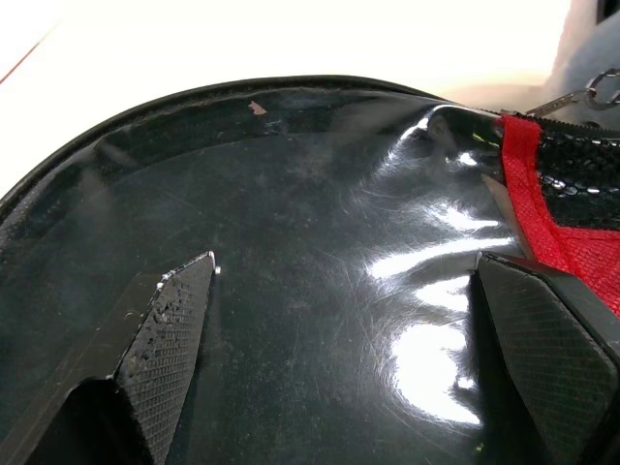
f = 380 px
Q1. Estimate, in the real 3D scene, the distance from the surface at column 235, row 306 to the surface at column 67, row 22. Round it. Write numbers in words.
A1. twenty-two centimetres

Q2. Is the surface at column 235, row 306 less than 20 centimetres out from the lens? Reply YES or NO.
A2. YES

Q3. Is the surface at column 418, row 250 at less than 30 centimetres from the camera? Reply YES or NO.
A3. YES

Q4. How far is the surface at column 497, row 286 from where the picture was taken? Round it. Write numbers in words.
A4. nine centimetres

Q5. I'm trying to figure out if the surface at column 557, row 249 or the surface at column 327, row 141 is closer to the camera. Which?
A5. the surface at column 557, row 249

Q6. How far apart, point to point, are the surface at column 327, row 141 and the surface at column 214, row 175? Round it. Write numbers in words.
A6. four centimetres

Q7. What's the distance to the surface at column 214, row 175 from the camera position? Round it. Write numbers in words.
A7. thirteen centimetres

